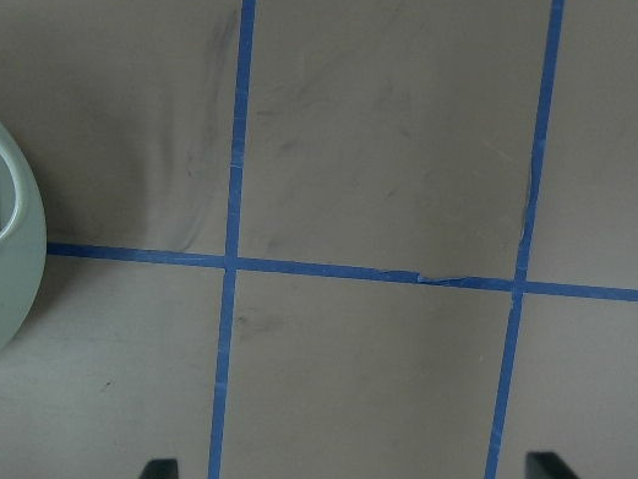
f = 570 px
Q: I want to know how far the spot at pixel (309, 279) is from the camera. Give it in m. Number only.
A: 0.459
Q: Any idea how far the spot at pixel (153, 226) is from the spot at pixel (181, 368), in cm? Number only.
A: 11.9
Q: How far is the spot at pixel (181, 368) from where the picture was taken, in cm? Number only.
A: 46.2
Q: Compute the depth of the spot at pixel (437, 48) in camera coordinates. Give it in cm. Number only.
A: 44.3
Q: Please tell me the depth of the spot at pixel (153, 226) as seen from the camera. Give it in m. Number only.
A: 0.448
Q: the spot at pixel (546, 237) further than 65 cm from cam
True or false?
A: False
